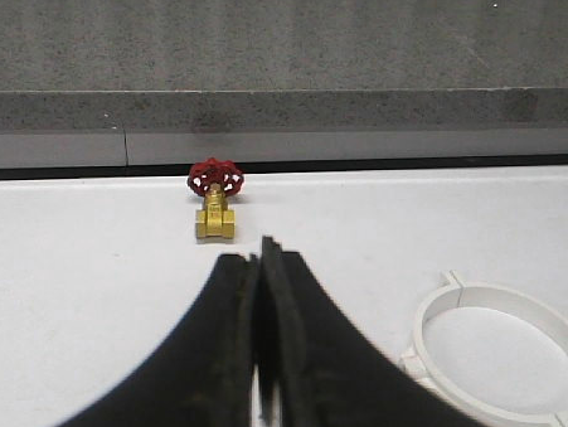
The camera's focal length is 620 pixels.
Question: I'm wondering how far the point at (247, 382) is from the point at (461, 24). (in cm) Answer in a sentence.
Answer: It comes to 71.9 centimeters.

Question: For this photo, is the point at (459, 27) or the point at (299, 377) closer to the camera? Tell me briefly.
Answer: Going with the point at (299, 377).

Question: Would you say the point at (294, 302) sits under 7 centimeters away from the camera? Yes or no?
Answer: no

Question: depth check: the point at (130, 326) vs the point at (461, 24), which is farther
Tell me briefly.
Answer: The point at (461, 24), I'd say.

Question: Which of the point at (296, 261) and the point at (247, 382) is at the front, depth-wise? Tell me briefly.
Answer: Going with the point at (247, 382).

